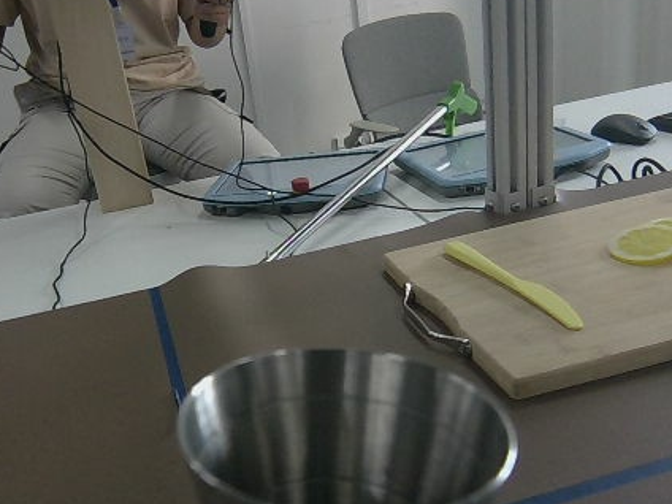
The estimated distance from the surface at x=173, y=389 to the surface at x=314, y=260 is 0.8 feet.
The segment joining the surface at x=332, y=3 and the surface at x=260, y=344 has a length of 7.5 feet.
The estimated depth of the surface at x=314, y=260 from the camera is 2.4 feet.
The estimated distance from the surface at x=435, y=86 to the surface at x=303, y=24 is 1.9 feet.
